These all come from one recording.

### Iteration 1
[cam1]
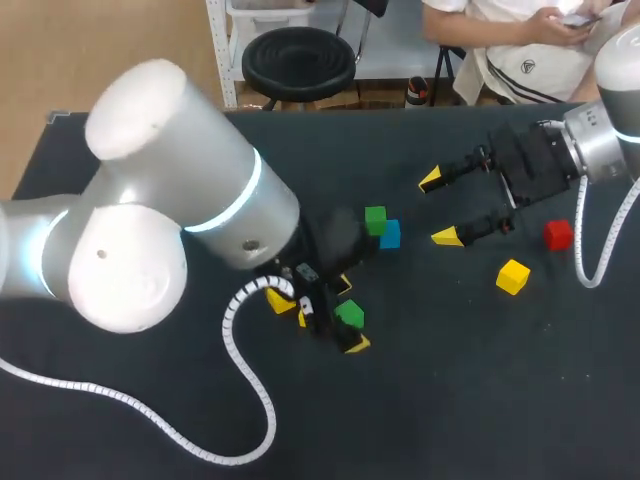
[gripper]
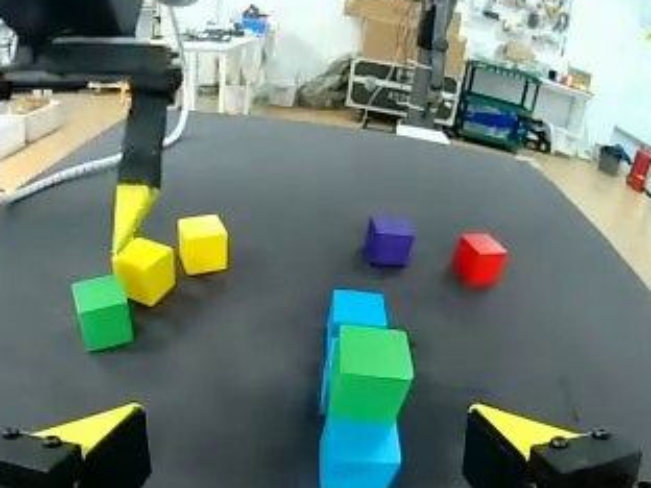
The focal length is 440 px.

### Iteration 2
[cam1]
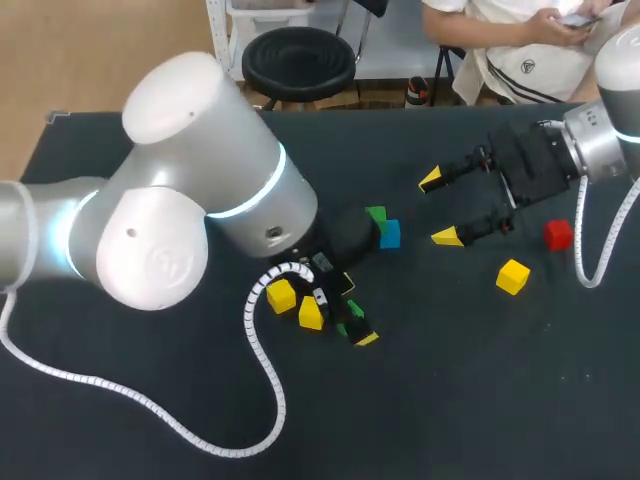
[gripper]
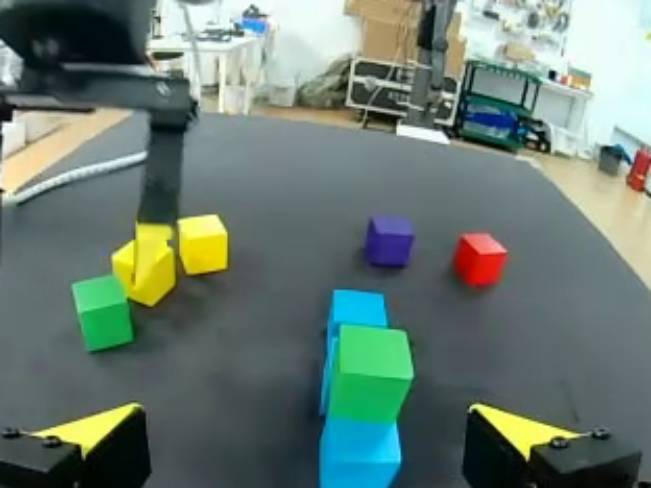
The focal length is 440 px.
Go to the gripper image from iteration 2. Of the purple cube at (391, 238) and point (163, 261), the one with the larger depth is the purple cube at (391, 238).
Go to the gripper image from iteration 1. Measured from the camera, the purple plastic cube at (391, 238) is 13.3 inches away.
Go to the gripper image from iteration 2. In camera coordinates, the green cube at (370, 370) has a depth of 6.6 inches.
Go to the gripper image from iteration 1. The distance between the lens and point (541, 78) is 151.6 inches.
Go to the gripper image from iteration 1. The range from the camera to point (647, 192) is 142.6 inches.
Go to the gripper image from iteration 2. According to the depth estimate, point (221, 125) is 24.6 inches from the camera.
